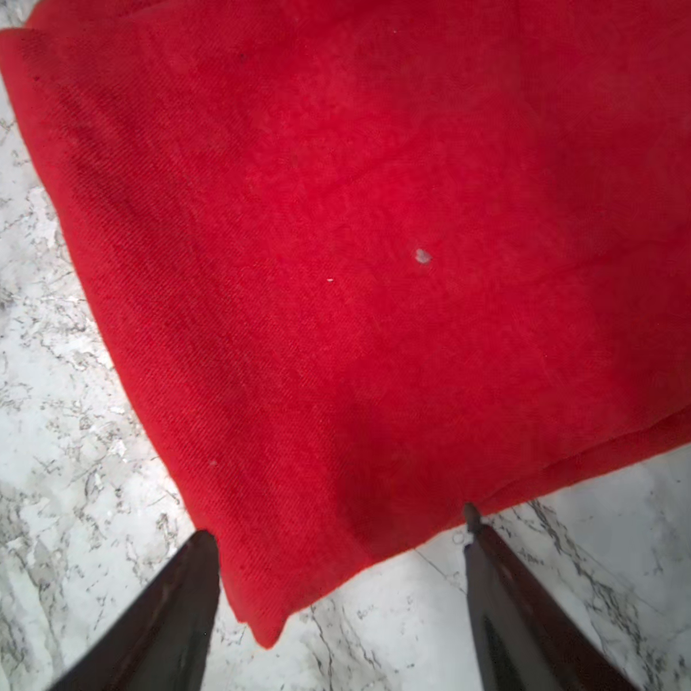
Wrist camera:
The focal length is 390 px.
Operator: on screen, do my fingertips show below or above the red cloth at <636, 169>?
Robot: Below.
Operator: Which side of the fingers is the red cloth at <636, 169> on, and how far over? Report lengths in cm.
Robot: Right by 11.4 cm.
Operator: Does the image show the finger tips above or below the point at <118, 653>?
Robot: Above.
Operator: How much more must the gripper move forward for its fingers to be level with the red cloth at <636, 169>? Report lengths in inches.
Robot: 3.9 in.
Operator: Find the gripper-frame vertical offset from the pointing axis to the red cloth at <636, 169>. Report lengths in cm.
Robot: Up by 7.5 cm.
